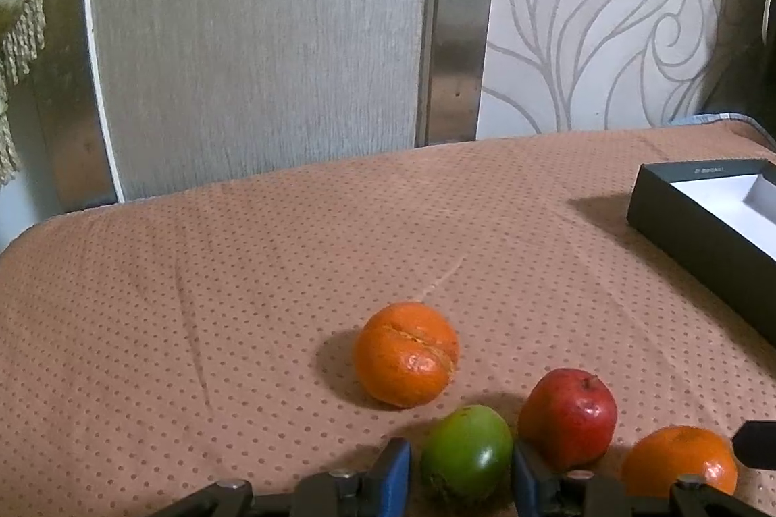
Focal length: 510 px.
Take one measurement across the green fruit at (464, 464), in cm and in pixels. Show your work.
True size ≈ 3.3 cm
Edges: (460, 505), (472, 404)
Size in the image = √((472 - 460)² + (505 - 404)²) = 102 px
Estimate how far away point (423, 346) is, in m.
0.18
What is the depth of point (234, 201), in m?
0.30
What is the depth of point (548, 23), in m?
0.48
